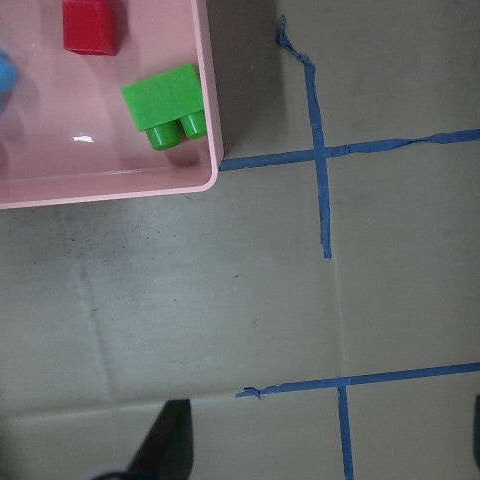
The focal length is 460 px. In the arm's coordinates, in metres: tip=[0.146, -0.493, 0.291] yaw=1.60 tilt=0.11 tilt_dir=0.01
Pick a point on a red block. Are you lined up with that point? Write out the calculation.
Red block: pixel (88, 19)
Going straight down, the gripper lands at: (309, 239)
Offset right in the picture ≈ -0.177 m
Offset up in the picture ≈ 0.194 m
Picture right, in the arm's axes = (cos(yaw), sin(yaw)) = (cos(1.60), sin(1.60)) = (-0.029, 1.000)
Picture up, in the arm's axes = (-sin(yaw), cos(yaw)) = (-1.000, -0.029)
Move = offset right · picture right + offset up · picture up = -0.177 · (-0.029, 1.000) + 0.194 · (-1.000, -0.029) = (-0.189, -0.183) m
Target = tip + move = (0.146, -0.493) + (-0.189, -0.183) = (-0.043, -0.676) m
Length of the move = √((-0.189)² + (-0.183)²) = 0.263 m
Lined up (within 0.02 m)? 0.263 ≥ 0.02, so no
